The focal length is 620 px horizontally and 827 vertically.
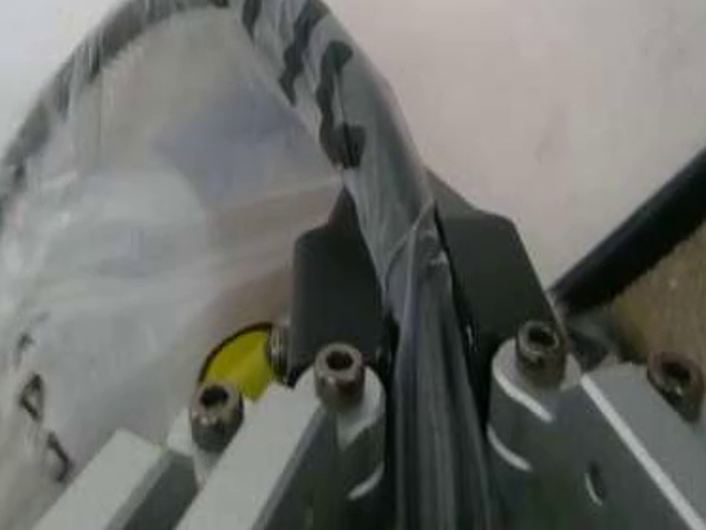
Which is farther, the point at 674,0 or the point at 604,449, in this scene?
the point at 674,0

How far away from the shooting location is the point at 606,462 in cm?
8.0

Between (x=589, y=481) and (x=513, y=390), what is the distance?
13mm

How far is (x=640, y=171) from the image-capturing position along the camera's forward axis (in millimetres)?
519

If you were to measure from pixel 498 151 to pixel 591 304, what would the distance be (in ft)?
0.541

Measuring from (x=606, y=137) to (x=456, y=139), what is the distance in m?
0.129

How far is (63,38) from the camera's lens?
34.7cm

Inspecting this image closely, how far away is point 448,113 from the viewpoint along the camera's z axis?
0.442 meters

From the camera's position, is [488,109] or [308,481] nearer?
[308,481]

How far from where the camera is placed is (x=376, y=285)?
0.109m

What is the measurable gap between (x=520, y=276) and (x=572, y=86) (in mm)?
393

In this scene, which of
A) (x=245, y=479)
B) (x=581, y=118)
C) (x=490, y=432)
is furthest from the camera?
(x=581, y=118)

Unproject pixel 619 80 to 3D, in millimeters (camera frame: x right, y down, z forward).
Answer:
(202, -105, 471)

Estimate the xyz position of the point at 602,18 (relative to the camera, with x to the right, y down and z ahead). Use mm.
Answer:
(179, -133, 443)

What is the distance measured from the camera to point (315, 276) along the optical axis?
0.109 metres

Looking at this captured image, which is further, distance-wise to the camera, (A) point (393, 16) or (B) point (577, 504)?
(A) point (393, 16)

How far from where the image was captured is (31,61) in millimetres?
348

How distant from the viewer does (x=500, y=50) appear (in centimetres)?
43.1

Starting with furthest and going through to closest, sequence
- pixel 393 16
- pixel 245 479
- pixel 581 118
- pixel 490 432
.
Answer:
pixel 581 118, pixel 393 16, pixel 490 432, pixel 245 479

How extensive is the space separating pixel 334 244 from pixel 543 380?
4.3cm

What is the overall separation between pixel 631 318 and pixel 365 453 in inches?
20.48

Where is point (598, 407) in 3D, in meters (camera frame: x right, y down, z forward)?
(0.031, 0.013, 0.080)

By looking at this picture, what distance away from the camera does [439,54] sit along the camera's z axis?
419mm
